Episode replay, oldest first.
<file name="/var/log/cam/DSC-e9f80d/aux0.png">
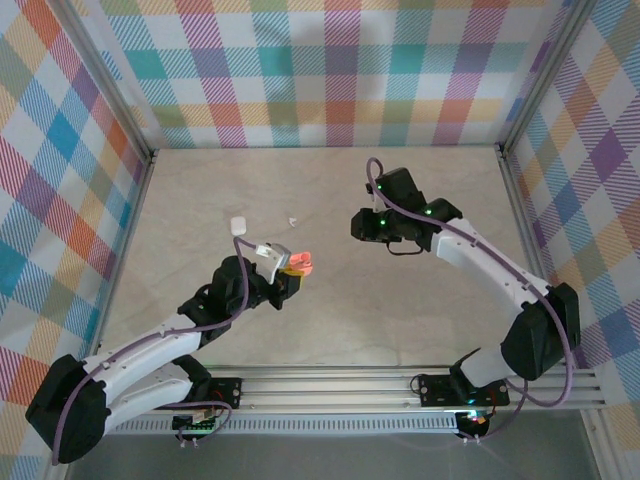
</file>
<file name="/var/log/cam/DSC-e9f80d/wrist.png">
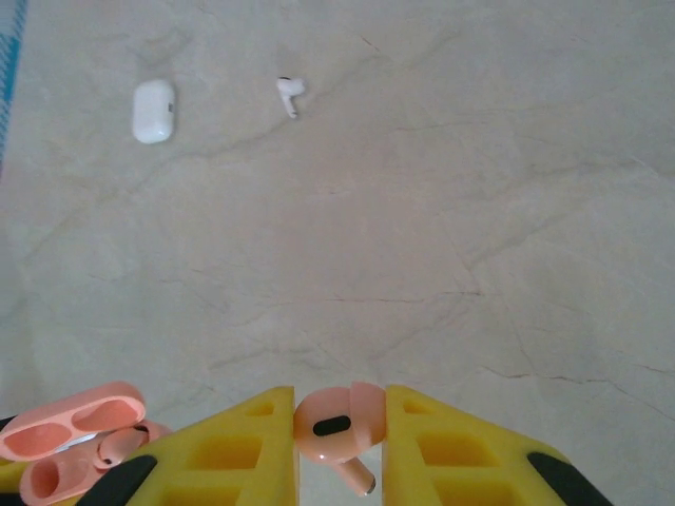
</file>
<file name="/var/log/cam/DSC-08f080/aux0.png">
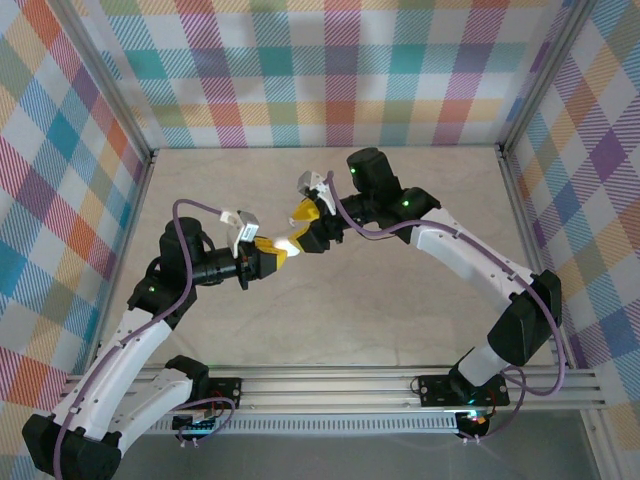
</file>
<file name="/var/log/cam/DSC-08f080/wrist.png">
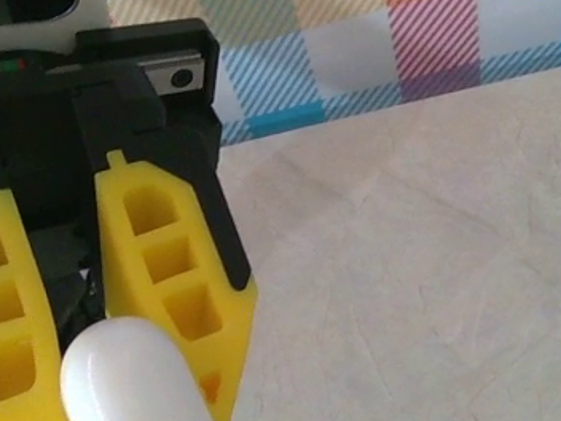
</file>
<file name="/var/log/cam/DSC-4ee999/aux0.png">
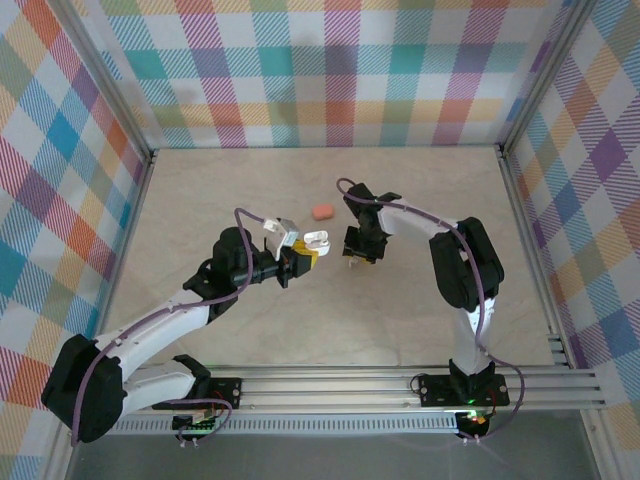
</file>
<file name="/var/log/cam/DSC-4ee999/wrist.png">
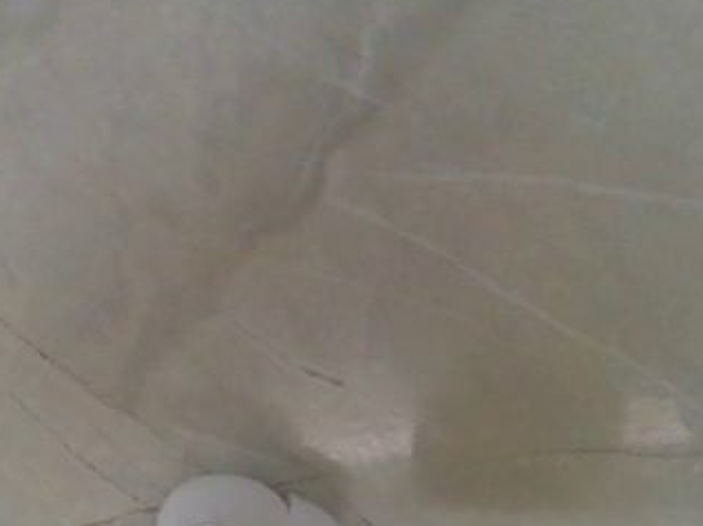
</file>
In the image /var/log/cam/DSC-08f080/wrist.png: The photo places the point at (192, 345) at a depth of 12 centimeters.
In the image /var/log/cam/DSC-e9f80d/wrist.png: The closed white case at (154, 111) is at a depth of 39 centimeters.
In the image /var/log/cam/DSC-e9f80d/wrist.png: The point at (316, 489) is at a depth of 31 centimeters.
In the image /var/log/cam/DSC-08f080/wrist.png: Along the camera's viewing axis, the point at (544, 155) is 53 centimeters out.
